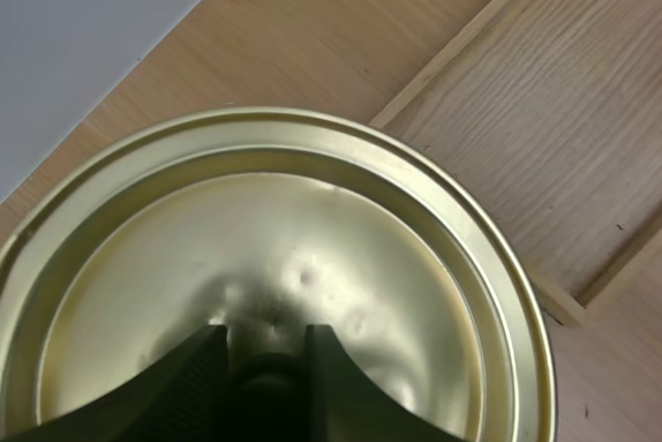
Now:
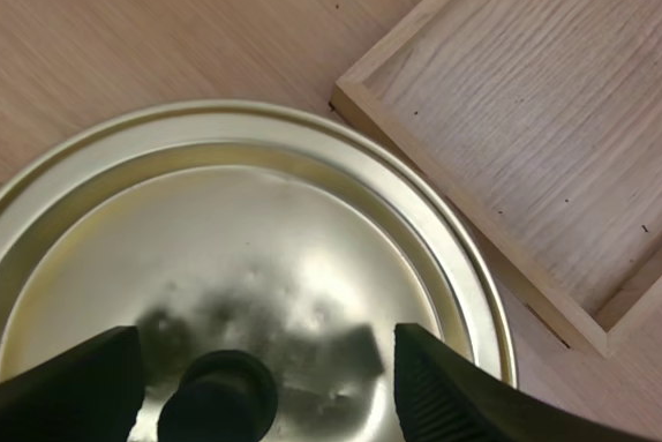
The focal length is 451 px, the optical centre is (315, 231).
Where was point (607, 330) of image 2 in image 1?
[584, 306]
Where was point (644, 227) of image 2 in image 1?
[618, 226]
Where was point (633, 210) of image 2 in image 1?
[609, 213]
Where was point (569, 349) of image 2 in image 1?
[561, 325]
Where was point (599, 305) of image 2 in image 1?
[583, 288]
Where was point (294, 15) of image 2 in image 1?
[335, 80]
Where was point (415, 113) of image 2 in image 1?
[426, 147]
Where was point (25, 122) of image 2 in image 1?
hidden
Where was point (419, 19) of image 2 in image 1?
[424, 79]
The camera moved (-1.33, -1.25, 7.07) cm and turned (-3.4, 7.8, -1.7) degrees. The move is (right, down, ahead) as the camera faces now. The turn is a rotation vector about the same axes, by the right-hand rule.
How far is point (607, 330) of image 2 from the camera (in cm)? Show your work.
Same point in image 1: (584, 306)
Lens distortion: small
Without the rotation = (584, 306) rotated by (3.4, -7.8, 1.7) degrees = (503, 281)
Disparity in x = 503 - 607 = -104 px
Pixels from centre = 503 - 315 = 188 px
Depth = (focal length * move right - pixels from centre * move ahead) / disparity = (451 * (-1.33) - 188 * 7.07) / (-104) = (-599.83 - 1329.16) / (-104) = -1928.99 / (-104) = 18.5 cm
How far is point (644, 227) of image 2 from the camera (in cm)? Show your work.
Same point in image 1: (618, 226)
Lens distortion: small
Without the rotation = (618, 226) rotated by (3.4, -7.8, 1.7) degrees = (537, 208)
Disparity in x = 537 - 644 = -107 px
Pixels from centre = 537 - 315 = 222 px
Depth = (focal length * move right - pixels from centre * move ahead) / disparity = (451 * (-1.33) - 222 * 7.07) / (-107) = (-599.83 - 1569.54) / (-107) = -2169.37 / (-107) = 20.3 cm
